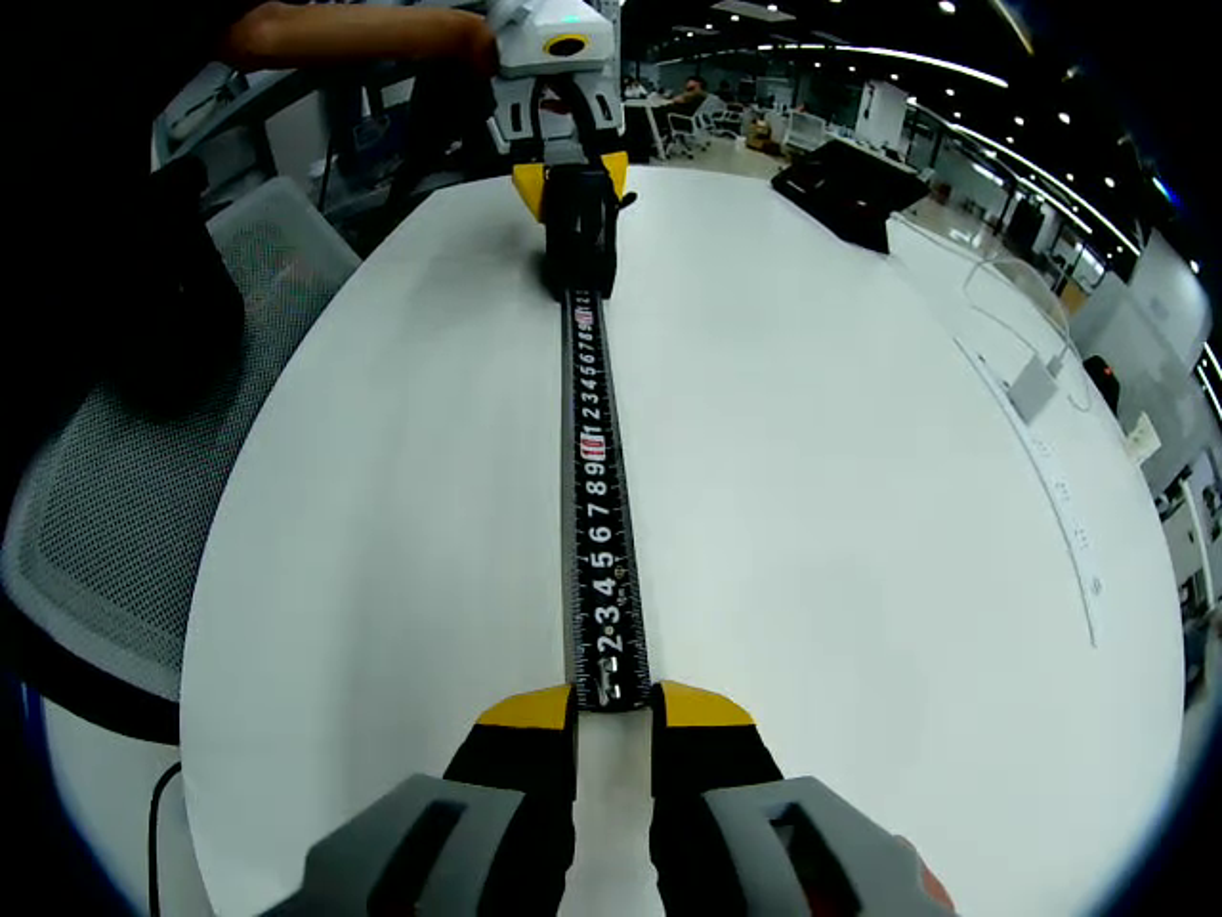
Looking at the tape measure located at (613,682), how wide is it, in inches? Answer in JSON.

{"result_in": 1.0}

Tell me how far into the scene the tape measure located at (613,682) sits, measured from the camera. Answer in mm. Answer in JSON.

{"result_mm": 118}

